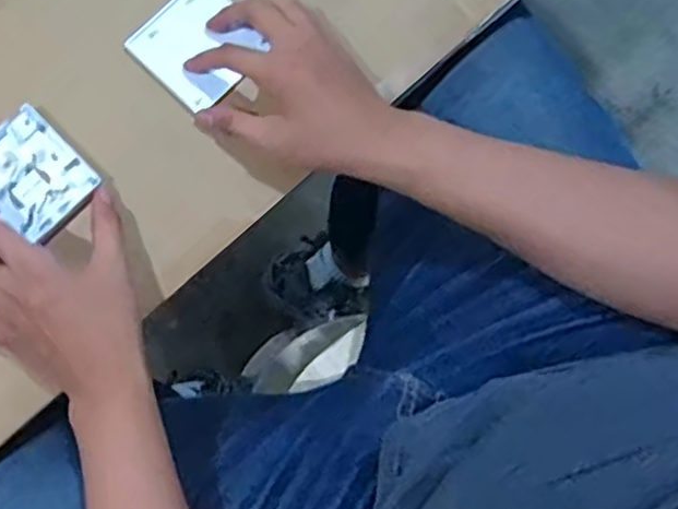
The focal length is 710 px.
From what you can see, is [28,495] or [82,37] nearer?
[28,495]

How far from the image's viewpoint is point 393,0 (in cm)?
58.6

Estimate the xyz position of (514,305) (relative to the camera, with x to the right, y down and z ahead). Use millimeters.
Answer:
(107, 30, 493)

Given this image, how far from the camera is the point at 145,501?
421mm

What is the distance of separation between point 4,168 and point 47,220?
0.181 feet

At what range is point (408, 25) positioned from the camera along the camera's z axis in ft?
1.920

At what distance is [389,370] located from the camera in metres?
0.492

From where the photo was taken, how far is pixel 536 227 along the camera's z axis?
474mm

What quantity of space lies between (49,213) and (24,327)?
8.8cm

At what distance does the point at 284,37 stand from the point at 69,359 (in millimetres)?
267

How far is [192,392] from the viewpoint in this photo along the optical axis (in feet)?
3.208

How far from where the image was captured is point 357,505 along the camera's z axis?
17.66 inches

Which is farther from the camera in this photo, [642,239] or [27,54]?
[27,54]

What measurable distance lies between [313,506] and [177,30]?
35.5cm

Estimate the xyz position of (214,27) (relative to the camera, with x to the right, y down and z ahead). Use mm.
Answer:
(-96, -177, 535)

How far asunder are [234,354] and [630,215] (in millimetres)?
843

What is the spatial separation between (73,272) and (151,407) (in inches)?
4.13

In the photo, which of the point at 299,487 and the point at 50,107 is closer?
the point at 299,487

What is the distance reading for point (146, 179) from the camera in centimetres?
60.7

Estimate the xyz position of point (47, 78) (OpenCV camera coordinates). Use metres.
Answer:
(-0.254, -0.154, 0.577)

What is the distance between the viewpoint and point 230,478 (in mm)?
483
